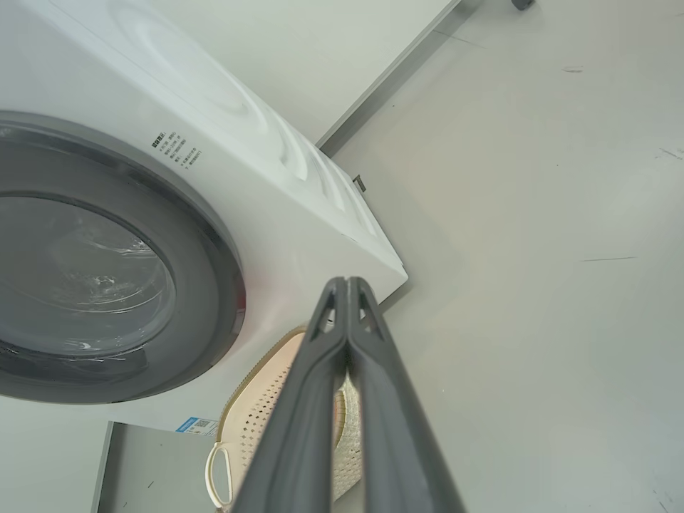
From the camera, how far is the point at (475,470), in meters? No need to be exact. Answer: About 0.44 m.
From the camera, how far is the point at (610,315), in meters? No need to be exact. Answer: About 0.42 m.
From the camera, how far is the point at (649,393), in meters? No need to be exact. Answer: About 0.36 m.
